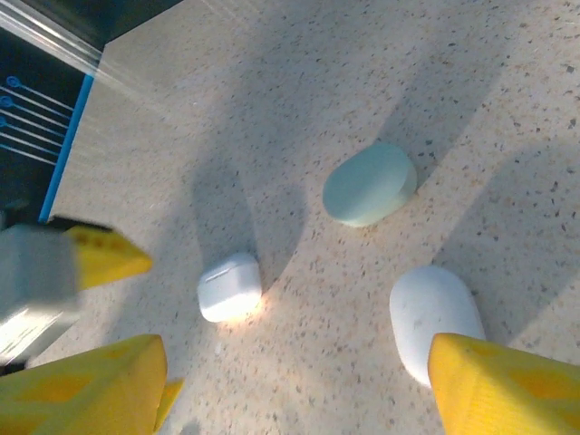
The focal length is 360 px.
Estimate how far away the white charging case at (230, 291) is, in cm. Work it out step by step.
Real span ≈ 4.3 cm
Edges: (221, 262), (238, 315)
Span in the image = √((238 − 221)² + (315 − 262)²) = 56 px
Distance from the camera = focal length × real span / span in the image = 360 × 4.3 / 56 = 27.6 cm
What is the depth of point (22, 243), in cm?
13.6
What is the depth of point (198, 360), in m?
0.293
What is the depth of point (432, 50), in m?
0.240
